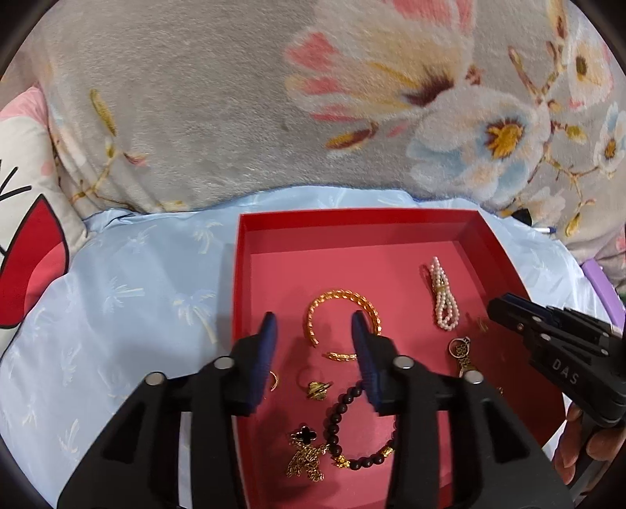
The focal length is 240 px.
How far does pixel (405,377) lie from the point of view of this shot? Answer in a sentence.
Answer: The camera sees pixel (405,377) at a depth of 65 mm.
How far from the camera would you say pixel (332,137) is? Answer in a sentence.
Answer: The estimated depth of pixel (332,137) from the camera is 230 mm.
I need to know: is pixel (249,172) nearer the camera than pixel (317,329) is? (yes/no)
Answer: no
